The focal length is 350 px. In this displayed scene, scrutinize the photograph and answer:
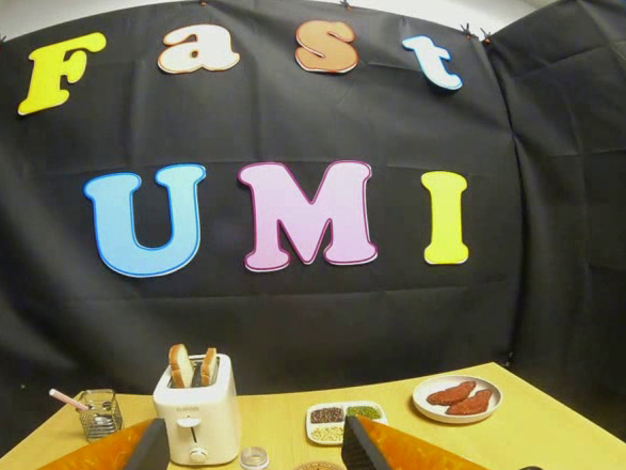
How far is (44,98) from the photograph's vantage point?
72.4 centimetres

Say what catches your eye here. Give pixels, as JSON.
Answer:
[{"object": "table", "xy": [560, 448]}]

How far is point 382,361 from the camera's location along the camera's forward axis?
3.014 feet

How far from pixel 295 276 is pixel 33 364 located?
0.761m

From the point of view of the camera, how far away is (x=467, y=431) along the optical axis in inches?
20.32

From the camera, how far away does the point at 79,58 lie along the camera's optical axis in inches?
30.02

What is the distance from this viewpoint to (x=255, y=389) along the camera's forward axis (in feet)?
2.659

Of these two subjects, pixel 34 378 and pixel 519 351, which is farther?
pixel 519 351

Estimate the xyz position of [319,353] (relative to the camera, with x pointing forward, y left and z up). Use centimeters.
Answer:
(86.6, -2.3, -35.0)

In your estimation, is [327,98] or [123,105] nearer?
[123,105]

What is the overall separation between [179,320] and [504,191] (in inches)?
45.13

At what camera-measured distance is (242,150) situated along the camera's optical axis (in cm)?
86.0

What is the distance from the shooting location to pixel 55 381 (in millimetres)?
648

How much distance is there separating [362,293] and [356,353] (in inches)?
7.43

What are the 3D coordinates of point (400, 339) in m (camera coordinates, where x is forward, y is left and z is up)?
(0.940, -0.259, -0.331)

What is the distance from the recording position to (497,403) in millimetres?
573

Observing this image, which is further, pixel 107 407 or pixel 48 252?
pixel 48 252

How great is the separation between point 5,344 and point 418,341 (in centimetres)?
117.8
